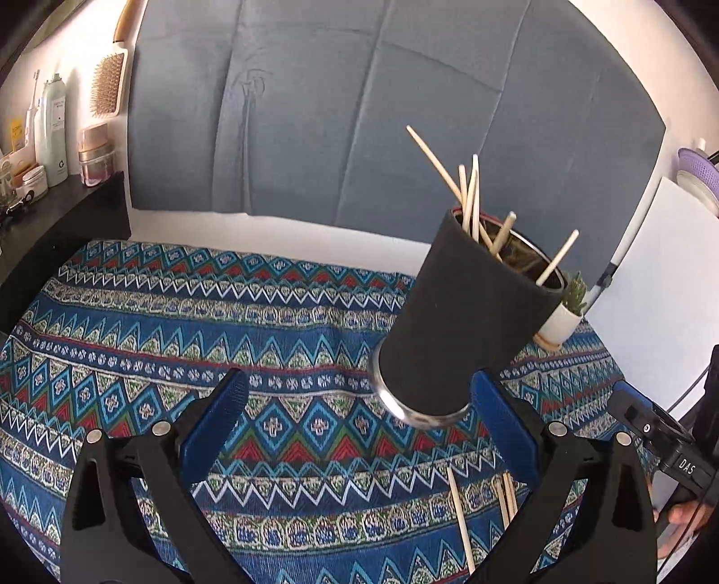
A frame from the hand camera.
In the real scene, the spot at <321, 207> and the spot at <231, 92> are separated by 9 in, point to point.
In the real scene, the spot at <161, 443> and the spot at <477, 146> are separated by 19 in, point to point.
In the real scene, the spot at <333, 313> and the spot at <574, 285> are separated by 14 in, point to point.
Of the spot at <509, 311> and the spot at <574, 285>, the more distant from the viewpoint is the spot at <574, 285>.
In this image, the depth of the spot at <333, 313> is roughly 12 in.
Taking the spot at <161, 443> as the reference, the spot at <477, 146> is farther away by 12 in.
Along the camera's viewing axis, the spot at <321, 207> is 17 in out.
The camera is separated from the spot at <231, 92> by 11 in.
